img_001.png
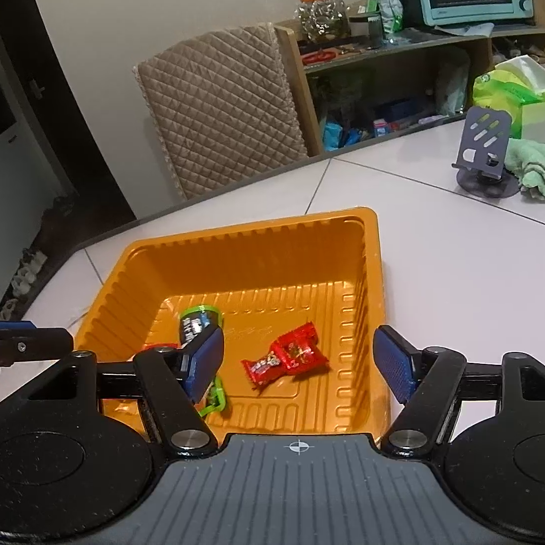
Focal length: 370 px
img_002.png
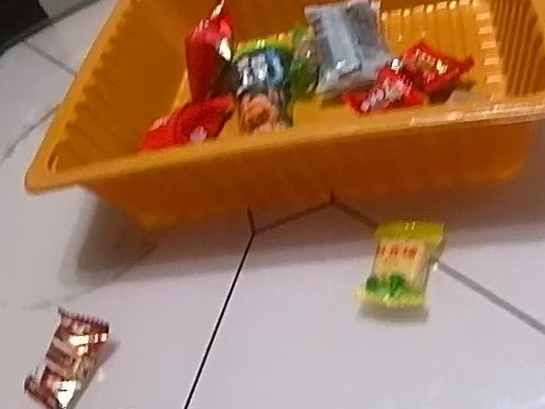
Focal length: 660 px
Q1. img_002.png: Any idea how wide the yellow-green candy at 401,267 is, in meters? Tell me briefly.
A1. About 0.027 metres across.

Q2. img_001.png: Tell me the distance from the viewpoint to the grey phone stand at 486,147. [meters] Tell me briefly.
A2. About 0.383 metres from the camera.

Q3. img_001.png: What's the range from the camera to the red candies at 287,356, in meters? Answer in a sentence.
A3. It's roughly 0.297 metres from the lens.

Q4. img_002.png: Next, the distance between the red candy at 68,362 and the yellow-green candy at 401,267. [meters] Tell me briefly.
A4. About 0.172 metres, straight-line.

